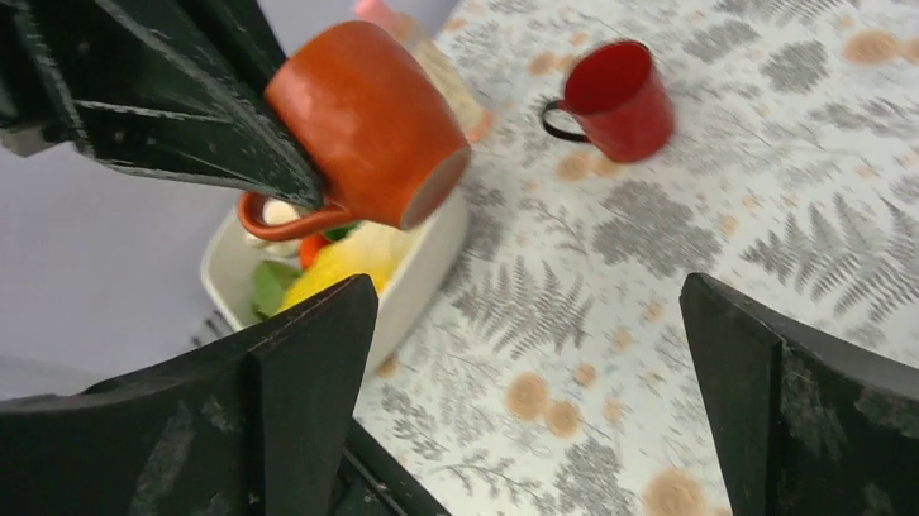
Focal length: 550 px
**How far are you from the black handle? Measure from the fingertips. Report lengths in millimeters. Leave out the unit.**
415

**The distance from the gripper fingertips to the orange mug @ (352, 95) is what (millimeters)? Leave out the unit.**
81

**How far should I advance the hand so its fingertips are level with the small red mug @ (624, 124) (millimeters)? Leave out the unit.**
294

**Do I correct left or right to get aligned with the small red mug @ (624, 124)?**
right

